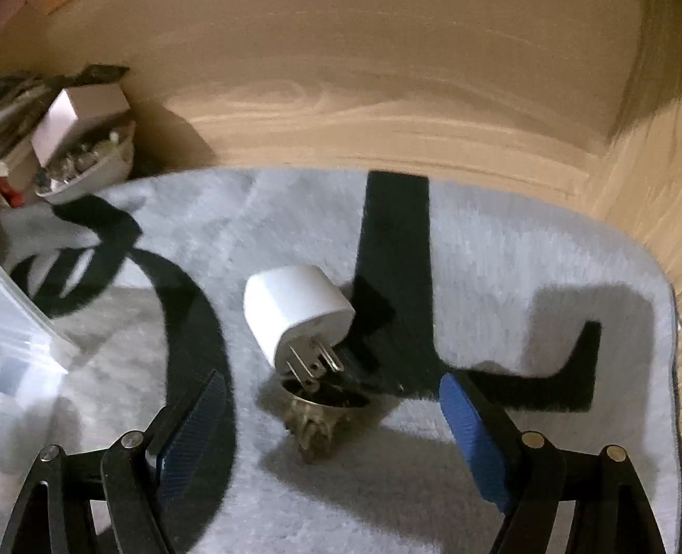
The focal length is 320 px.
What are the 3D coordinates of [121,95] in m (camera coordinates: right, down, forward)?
(-0.201, -0.173, 0.211)

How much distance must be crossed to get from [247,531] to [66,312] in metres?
0.170

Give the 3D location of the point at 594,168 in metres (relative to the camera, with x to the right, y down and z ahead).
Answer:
(0.236, -0.104, 0.217)

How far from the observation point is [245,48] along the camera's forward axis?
0.193 metres

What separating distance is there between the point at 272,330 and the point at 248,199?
11.9 cm

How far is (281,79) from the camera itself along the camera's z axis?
0.706ft

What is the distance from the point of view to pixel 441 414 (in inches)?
4.79

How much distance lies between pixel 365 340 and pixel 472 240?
0.087 metres

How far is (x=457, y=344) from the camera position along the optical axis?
0.463 feet

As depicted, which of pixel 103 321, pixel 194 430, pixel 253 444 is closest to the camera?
pixel 194 430

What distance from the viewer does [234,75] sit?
0.212m

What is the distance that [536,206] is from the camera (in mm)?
185

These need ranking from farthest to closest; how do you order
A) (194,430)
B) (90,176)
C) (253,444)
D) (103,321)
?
(90,176) → (103,321) → (253,444) → (194,430)

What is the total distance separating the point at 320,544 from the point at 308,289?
10.0cm

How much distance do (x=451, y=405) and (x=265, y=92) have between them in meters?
0.250

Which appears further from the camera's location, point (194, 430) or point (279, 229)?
point (279, 229)

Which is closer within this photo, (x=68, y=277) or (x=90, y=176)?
(x=68, y=277)

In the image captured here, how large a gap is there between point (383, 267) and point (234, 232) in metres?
0.091

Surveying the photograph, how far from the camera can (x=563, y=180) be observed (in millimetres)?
239

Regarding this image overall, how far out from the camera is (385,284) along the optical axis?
0.162 m

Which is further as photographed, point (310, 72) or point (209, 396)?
point (310, 72)

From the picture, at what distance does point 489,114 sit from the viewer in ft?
0.702

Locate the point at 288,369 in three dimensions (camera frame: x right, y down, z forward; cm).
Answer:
(-2.2, 3.9, 12.9)
